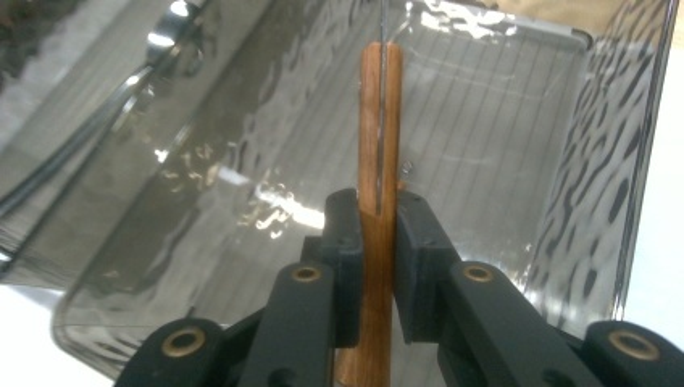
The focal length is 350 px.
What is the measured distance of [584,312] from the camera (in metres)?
0.111

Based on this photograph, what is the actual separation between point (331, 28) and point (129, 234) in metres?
0.161

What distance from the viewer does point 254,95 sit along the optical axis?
0.164m

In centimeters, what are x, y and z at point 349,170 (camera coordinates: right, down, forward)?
(0.4, -1.4, 20.2)

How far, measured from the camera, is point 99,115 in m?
0.236

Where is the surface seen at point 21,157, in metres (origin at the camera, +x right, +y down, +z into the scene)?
(-0.210, -0.024, 0.229)

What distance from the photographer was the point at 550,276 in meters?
0.145

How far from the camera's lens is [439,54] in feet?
0.744

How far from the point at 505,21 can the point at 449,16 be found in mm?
37

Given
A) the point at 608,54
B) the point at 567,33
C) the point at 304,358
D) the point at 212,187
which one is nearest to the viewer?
the point at 304,358

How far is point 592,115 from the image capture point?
168 millimetres

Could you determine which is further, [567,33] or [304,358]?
[567,33]

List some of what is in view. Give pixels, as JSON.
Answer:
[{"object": "wooden-handled utensil", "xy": [379, 145]}]

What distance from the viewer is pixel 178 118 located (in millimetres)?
165

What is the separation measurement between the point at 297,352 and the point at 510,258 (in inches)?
6.13

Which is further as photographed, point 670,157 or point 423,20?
point 423,20

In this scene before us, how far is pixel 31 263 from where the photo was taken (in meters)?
0.125

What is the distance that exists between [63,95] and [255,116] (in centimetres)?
17.4
